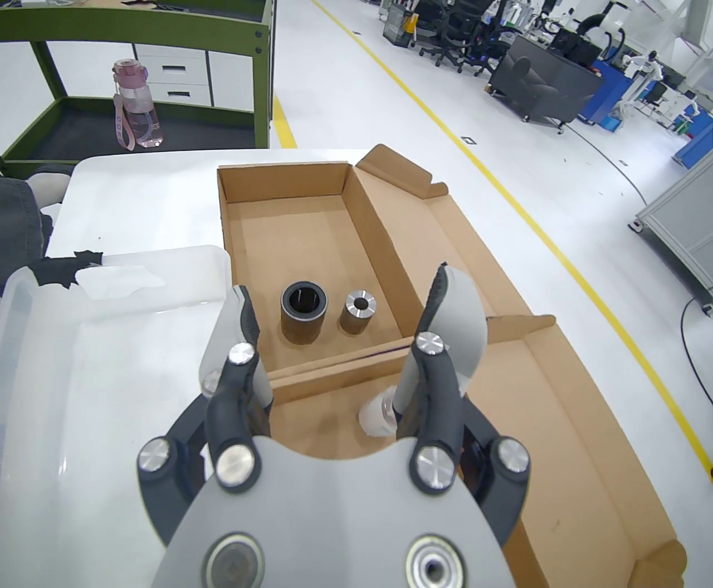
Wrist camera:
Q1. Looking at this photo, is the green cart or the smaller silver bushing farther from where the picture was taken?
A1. The green cart is farther.

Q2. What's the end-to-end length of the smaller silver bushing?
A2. 6.2 cm or so.

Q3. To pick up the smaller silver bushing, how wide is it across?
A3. Close to 3.7 cm.

